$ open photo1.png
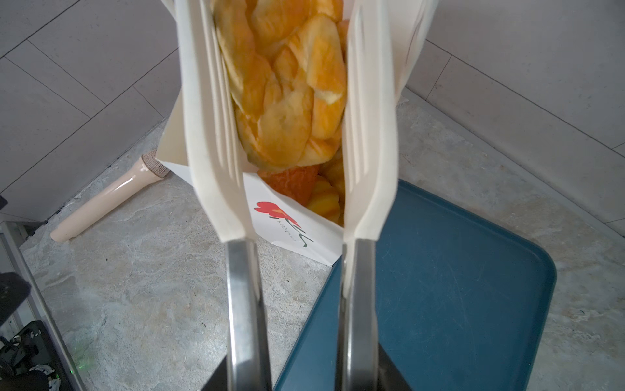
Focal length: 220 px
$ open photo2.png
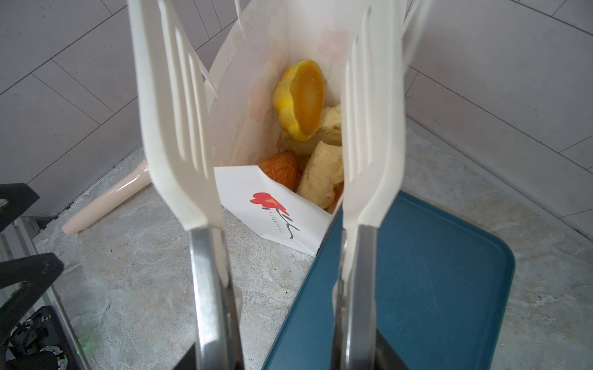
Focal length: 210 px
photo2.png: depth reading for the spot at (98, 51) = 395 millimeters
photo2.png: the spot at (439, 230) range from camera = 351 millimeters
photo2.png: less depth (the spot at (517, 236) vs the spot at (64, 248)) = the spot at (517, 236)
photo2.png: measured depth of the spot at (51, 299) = 392 millimeters
